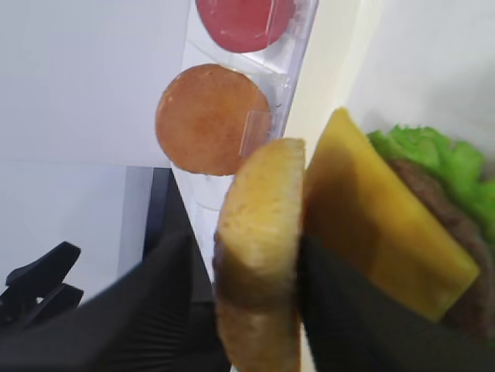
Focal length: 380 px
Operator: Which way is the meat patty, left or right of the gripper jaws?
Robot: right
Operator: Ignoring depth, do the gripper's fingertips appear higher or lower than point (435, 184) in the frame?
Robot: lower
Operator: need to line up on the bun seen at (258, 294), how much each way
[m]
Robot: right: 0.003 and down: 0.004
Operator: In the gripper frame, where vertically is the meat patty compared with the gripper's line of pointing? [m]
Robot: up: 0.013
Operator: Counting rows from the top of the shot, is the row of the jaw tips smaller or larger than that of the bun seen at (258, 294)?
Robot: smaller
